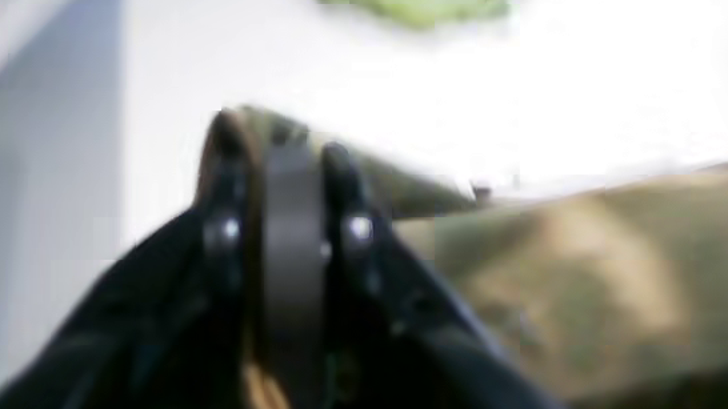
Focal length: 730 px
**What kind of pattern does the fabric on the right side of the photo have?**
It has a camouflage-style pattern of blotchy greens, tans and browns.

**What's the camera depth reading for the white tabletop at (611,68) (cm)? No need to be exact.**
79

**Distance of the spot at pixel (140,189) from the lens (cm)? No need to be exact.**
71

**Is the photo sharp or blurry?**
The photo is quite blurry, with soft edges and little fine detail.

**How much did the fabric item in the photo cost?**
The photo can't tell us what the fabric item cost.

